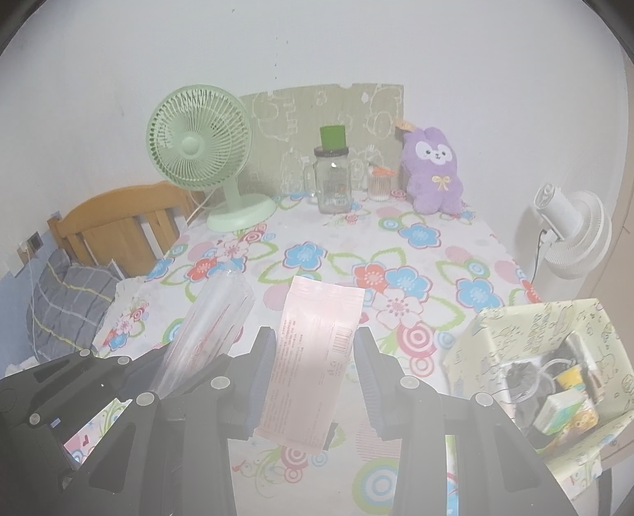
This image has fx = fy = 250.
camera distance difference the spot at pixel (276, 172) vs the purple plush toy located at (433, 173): 15.5 centimetres
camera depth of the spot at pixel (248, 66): 47.8 centimetres
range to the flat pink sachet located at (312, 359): 11.6 centimetres
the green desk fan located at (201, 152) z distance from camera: 39.6 centimetres
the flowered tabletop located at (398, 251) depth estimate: 41.9 centimetres
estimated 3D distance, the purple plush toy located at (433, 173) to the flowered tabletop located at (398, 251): 22.2 centimetres
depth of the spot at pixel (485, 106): 47.6 centimetres
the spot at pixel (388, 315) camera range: 31.2 centimetres
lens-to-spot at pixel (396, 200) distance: 58.7 centimetres
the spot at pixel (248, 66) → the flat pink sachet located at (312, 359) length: 65.7 centimetres
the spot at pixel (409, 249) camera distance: 42.3 centimetres
